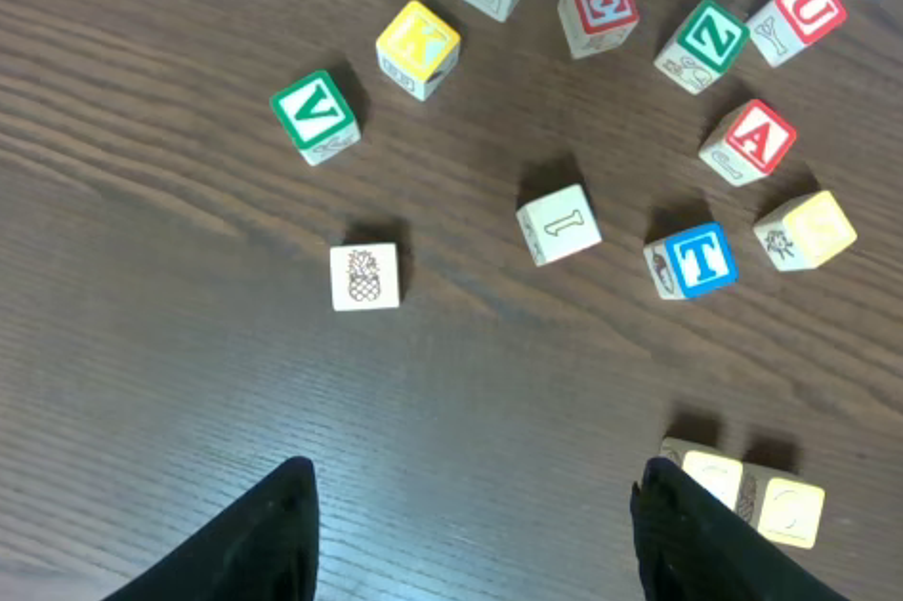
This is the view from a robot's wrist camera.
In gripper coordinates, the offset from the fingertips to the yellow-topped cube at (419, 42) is 2.5 centimeters to the left, 4.2 centimeters up and 24.4 centimeters forward.
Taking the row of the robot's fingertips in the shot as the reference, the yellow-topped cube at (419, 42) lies above it.
